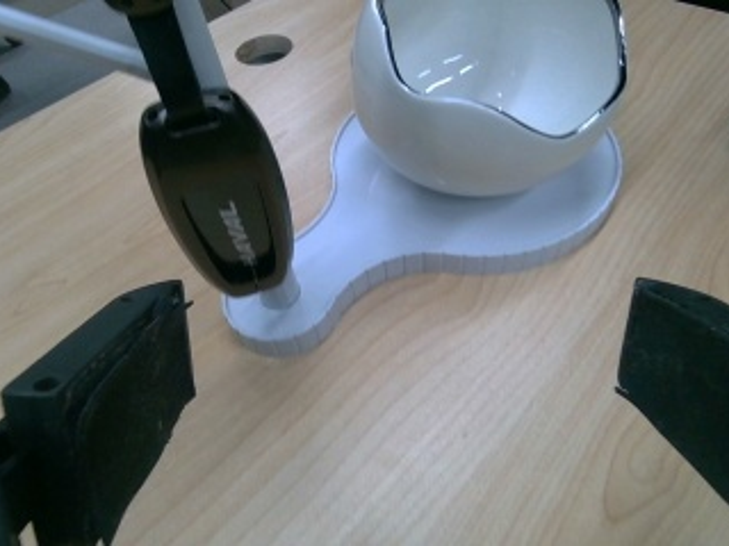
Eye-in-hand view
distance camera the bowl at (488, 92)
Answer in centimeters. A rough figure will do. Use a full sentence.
The distance between the lens and the bowl at (488, 92) is 30 centimeters.

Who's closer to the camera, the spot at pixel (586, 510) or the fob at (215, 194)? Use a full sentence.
Out of the spot at pixel (586, 510) and the fob at (215, 194), closest to the camera is the fob at (215, 194).

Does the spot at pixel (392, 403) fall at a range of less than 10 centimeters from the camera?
No.

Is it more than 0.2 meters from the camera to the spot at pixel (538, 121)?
Yes.

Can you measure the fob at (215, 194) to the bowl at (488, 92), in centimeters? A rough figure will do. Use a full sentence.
As the crow flies, the fob at (215, 194) to the bowl at (488, 92) is 21 centimeters.

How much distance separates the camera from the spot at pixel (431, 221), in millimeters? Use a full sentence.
The range from the camera to the spot at pixel (431, 221) is 265 millimeters.

